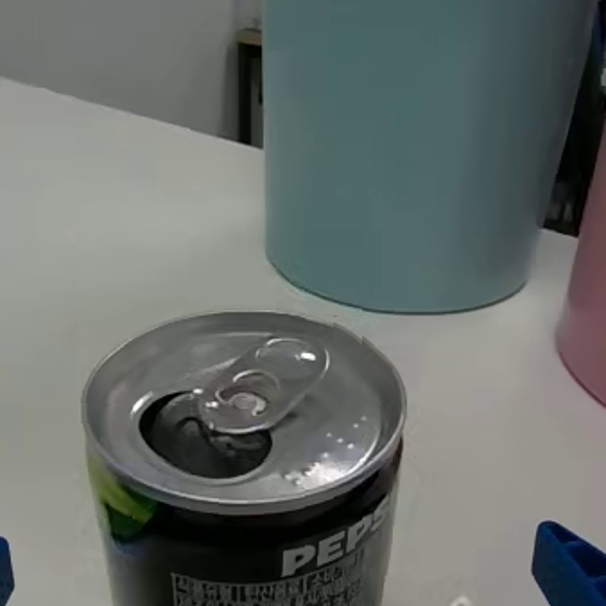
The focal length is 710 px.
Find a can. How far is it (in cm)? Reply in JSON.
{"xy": [250, 580], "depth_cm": 10.2}
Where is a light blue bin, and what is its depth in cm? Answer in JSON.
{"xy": [420, 43], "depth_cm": 27.7}
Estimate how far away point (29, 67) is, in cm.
141.4
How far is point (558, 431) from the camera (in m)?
0.270
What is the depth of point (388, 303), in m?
0.343
